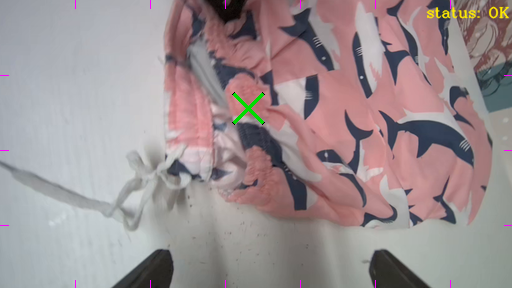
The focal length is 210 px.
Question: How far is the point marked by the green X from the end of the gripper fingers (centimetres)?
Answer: I'd put it at 9.6 cm.

